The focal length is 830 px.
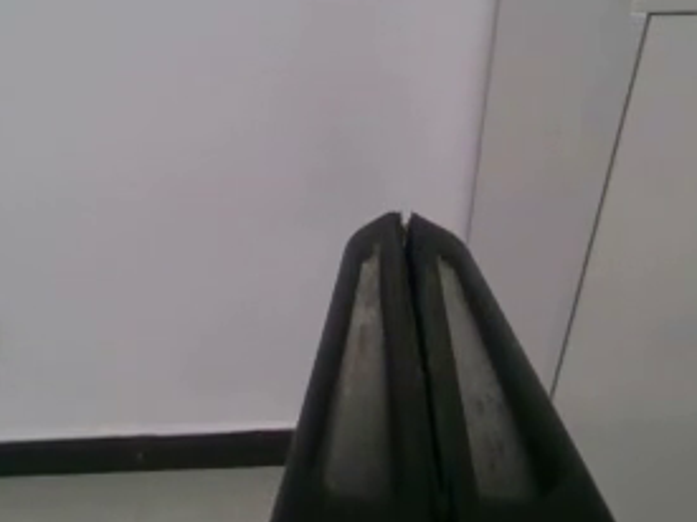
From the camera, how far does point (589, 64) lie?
505 millimetres

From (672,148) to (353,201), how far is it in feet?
1.361

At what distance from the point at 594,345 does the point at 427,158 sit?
0.993ft

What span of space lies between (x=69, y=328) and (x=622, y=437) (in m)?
0.609

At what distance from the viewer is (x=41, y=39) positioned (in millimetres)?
718

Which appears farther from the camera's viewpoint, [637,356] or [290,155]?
[290,155]

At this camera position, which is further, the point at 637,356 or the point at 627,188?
the point at 637,356

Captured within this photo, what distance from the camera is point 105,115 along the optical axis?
77.1 cm

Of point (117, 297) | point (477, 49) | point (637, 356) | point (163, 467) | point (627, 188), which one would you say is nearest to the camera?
point (627, 188)

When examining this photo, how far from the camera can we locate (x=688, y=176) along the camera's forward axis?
49.8cm

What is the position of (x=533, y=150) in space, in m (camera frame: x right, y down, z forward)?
(0.139, -0.083, 0.630)

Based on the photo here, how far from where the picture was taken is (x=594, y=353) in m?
0.596

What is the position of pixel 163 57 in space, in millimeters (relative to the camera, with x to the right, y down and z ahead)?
(-164, -181, 737)

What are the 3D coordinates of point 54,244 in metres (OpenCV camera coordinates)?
(-0.308, -0.017, 0.865)

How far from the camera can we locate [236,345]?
984 millimetres

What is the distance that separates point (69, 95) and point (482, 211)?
15.75 inches

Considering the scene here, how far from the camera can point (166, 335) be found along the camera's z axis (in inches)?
38.00

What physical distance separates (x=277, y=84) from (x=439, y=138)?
167 millimetres

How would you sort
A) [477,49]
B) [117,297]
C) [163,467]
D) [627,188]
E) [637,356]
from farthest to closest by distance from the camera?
[163,467] > [117,297] > [477,49] > [637,356] > [627,188]

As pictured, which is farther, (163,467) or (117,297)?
(163,467)

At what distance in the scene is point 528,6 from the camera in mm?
624

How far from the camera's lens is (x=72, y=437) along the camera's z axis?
42.14 inches

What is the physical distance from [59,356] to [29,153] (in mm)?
286
